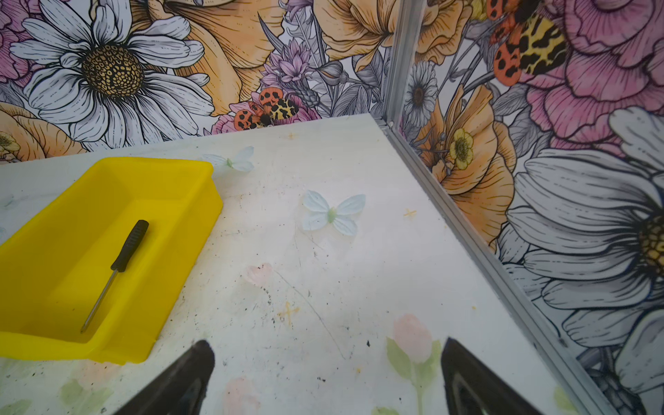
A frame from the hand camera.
**Question:** The screwdriver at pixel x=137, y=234: still ahead of the fingertips after they advance 10 cm in the direction they face?
(a) Yes
(b) No
**Answer:** a

**Question:** How far is the screwdriver laterally from where the fingertips are?
(a) right: 26.4 cm
(b) left: 26.4 cm
**Answer:** b

**Question:** Work out how far left or right the yellow bin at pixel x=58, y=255 is from the claw.
(a) right: 33.8 cm
(b) left: 33.8 cm
**Answer:** b

**Question:** the depth at the yellow bin?
(a) 130.1 cm
(b) 48.4 cm
(c) 29.5 cm
(d) 79.4 cm
**Answer:** c

